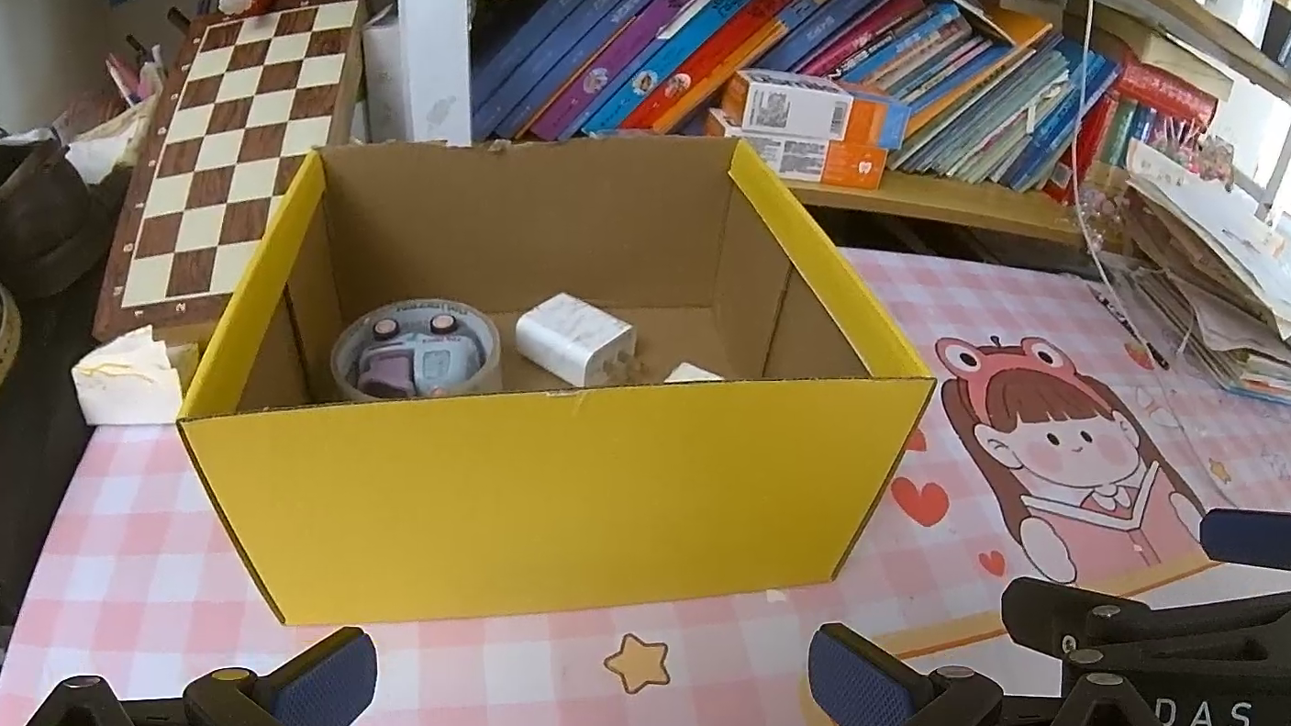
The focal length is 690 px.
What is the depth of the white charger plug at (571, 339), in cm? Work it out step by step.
True size: about 6.5 cm
Endpoints: (522, 315), (630, 369)
Size in pixels = sqrt((630 - 522)^2 + (369 - 315)^2) = 121 px
Distance from the camera = focal length * true size / size in pixels = 690 * 6.5 / 121 = 37.1 cm
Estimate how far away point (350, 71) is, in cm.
40.0
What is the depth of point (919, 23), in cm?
43.7
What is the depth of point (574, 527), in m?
0.231
